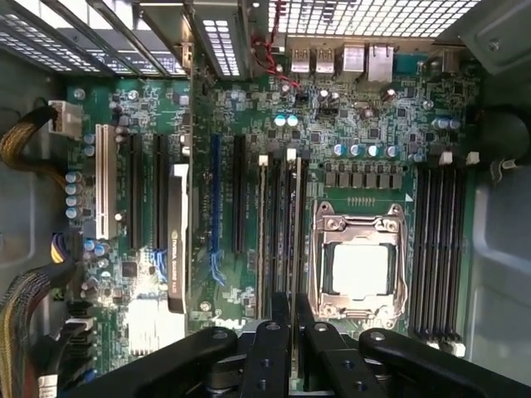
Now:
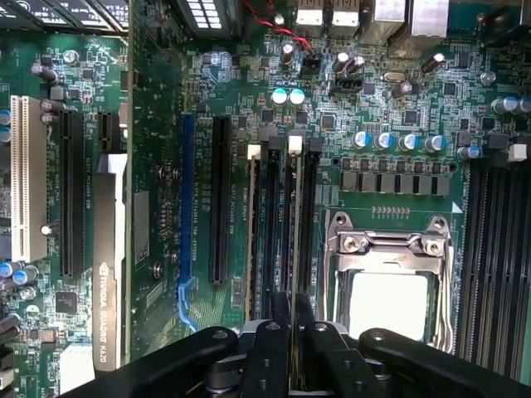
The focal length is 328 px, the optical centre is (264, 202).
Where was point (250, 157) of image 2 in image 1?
[260, 164]
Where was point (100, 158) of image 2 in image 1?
[170, 167]
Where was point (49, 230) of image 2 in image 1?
[120, 217]
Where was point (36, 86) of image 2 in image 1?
[109, 116]
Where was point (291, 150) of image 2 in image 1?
[289, 158]
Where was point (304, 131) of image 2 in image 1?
[298, 144]
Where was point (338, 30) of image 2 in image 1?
[320, 74]
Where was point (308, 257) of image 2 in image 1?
[302, 234]
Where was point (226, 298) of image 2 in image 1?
[244, 265]
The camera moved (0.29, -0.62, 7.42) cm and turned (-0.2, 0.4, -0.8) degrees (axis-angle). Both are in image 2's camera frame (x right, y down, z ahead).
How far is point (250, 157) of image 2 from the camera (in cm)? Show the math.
In image 1: (260, 164)
Lens distortion: small
Corrected for the turn = (260, 164) rotated by (0.2, -0.4, 0.8) degrees = (258, 163)
Parallax in x = 258 - 250 = 8 px, too small to triangulate
Depth by eye ≈ 16.2 cm
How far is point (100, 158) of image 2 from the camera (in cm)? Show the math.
In image 1: (170, 167)
Lens distortion: small
Corrected for the turn = (170, 167) rotated by (0.2, -0.4, 0.8) degrees = (168, 164)
Parallax in x = 168 - 100 = 68 px
Pixels from centre = 168 - 264 = -96 px
Depth = (focal length · move right - pixels from centre · move ahead) / parallax = (328 · 0.29 - (-96) · 7.42) / 68 = (95.12 - (-712.32)) / 68 = 807.44 / 68 = 11.9 cm
